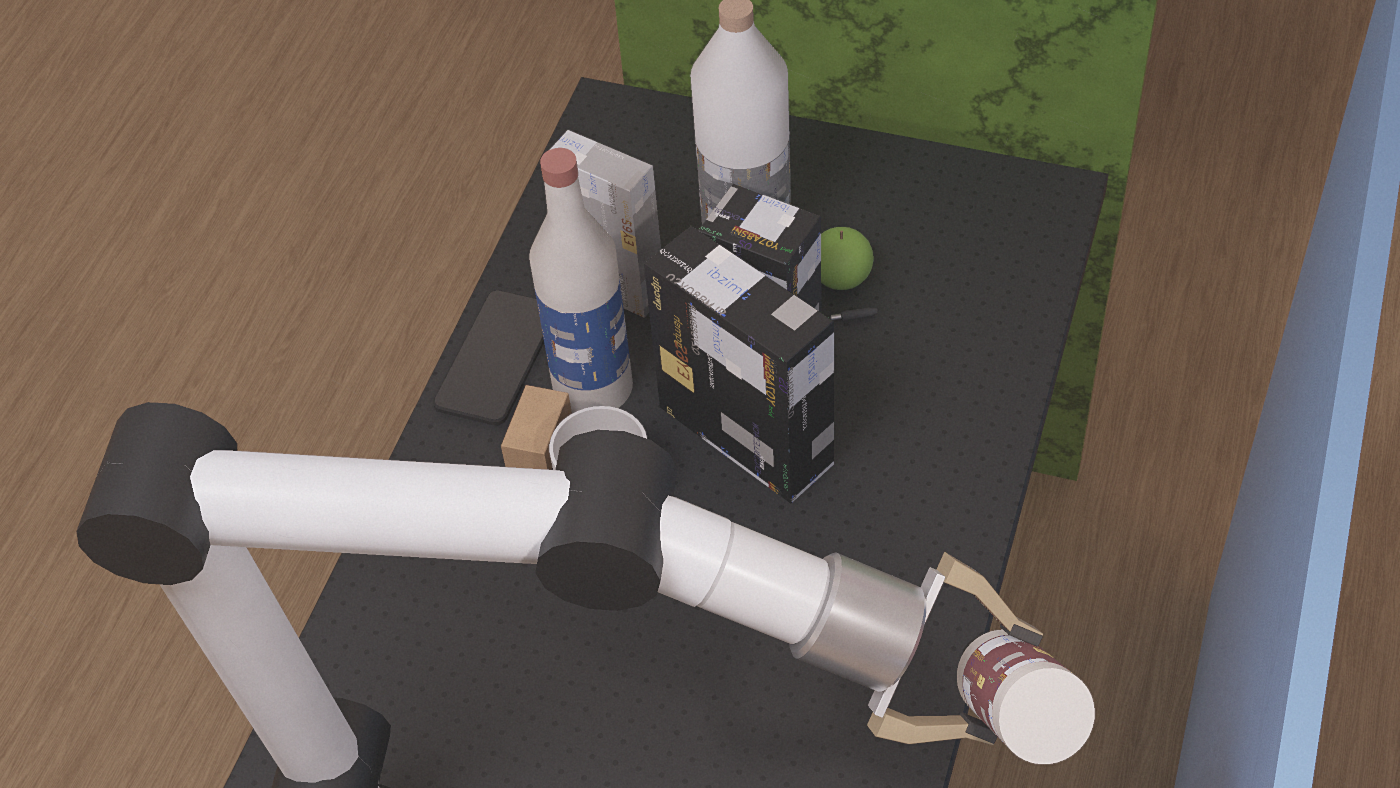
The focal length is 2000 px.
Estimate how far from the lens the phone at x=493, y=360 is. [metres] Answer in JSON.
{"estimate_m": 1.91}
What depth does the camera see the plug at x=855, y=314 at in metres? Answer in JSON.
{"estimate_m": 1.92}
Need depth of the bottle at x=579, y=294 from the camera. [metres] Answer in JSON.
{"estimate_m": 1.73}
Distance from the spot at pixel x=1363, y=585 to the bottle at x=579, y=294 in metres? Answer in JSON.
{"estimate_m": 1.30}
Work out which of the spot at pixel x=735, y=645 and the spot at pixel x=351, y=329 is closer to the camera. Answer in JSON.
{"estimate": "spot at pixel x=735, y=645"}
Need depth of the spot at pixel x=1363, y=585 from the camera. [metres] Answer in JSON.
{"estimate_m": 2.55}
